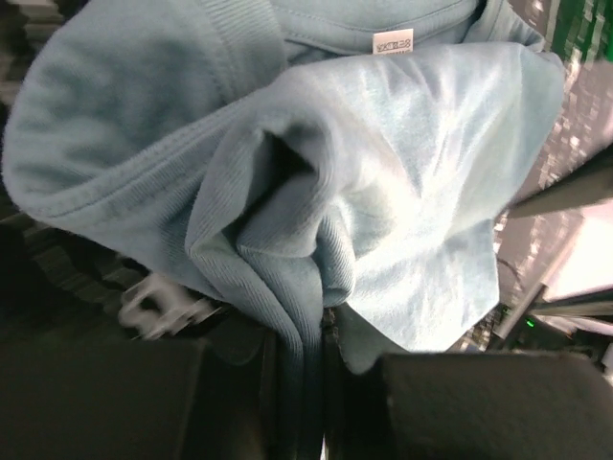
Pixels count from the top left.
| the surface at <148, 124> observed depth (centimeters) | 10 |
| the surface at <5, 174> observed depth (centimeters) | 8 |
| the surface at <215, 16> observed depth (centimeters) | 10 |
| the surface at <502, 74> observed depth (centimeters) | 18 |
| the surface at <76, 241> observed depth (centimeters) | 11 |
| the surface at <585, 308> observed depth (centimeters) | 22 |
